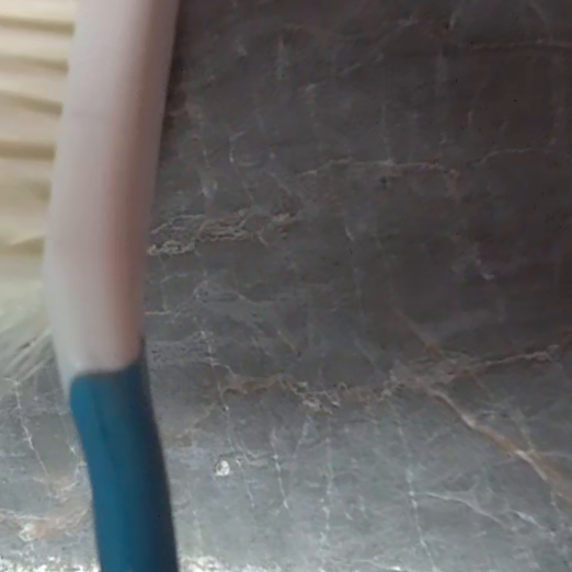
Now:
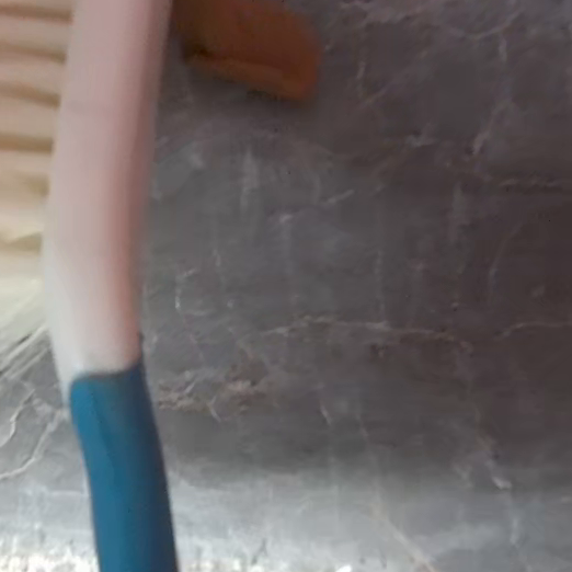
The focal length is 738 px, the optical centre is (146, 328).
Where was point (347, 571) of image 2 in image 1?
[372, 356]
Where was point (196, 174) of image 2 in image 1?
[241, 60]
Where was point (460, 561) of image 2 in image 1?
[460, 341]
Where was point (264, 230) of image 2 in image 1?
[295, 97]
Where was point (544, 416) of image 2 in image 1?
[517, 221]
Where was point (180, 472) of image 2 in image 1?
[238, 288]
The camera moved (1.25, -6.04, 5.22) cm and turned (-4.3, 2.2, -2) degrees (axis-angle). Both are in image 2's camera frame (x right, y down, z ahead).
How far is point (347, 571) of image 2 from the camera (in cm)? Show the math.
In image 1: (372, 356)
Lens distortion: small, but non-square pixels can throw off triangulation
Estimated depth ≈ 17.5 cm
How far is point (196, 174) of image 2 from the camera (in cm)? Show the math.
In image 1: (241, 60)
Lens distortion: small, but non-square pixels can throw off triangulation
Estimated depth ≈ 17.2 cm
